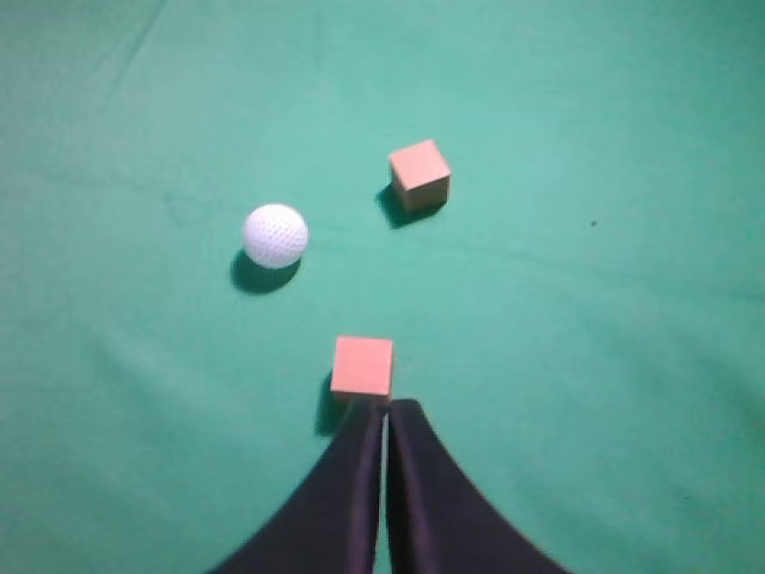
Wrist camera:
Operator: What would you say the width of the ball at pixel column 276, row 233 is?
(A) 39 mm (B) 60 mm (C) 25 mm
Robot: A
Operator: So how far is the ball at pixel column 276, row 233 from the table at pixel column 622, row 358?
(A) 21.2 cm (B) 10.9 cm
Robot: A
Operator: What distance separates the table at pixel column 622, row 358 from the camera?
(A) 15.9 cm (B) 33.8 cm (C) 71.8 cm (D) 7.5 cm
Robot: B
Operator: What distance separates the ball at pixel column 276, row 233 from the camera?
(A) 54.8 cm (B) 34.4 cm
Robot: B
